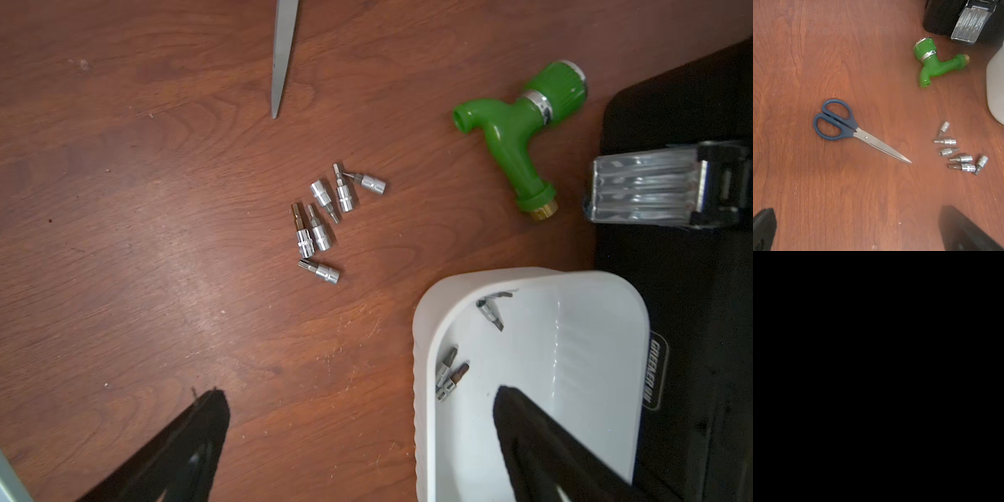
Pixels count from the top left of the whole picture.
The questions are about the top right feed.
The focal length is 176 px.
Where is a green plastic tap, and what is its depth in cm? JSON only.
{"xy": [935, 63], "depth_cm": 32.2}
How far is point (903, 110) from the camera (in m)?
0.311
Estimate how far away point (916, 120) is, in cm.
30.5
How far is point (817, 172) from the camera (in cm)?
26.7
